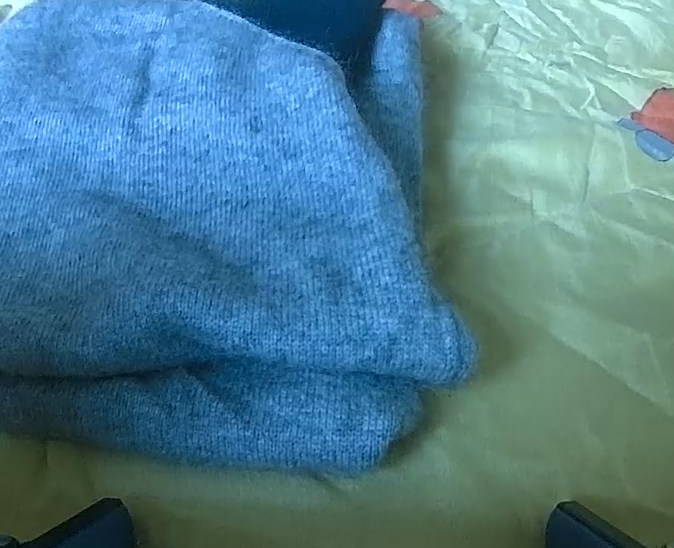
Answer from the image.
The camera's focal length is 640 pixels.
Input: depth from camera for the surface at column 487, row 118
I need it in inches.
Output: That's 10.8 in.
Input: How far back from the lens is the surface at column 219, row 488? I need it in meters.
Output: Estimated at 0.145 m.
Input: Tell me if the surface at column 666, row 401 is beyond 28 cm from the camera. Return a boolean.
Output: false
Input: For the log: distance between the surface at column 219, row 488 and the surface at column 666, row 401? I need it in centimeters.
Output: That's roughly 12.5 cm.
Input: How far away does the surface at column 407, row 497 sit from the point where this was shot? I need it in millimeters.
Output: Close to 144 mm.
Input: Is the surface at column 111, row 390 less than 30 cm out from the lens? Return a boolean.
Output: true
